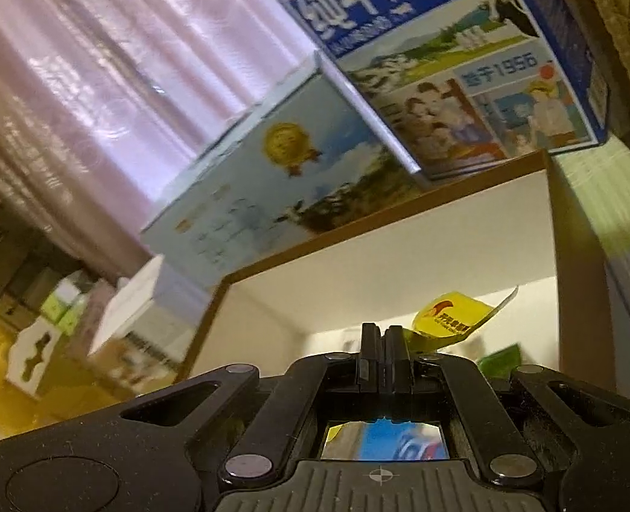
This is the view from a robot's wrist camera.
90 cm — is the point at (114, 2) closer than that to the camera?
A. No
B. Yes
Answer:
A.
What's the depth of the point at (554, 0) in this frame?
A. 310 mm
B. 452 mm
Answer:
A.
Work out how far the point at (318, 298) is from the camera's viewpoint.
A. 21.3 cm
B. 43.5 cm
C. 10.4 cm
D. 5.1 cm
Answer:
B.
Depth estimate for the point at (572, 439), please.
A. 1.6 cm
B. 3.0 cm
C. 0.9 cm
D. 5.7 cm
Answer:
D.
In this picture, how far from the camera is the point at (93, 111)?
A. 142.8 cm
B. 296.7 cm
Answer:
A.
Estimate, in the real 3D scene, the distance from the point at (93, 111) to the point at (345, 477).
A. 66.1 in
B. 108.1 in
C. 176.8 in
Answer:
A.
